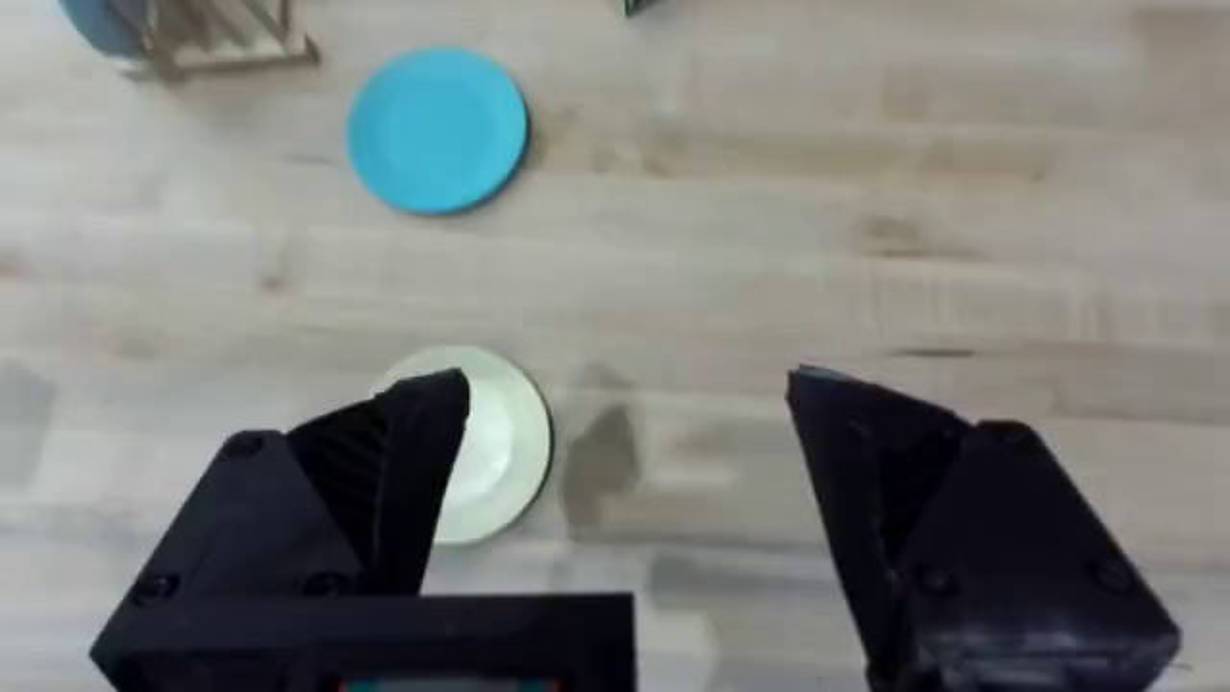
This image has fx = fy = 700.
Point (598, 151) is 0 mm above the tabletop.
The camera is 415 mm above the tabletop.
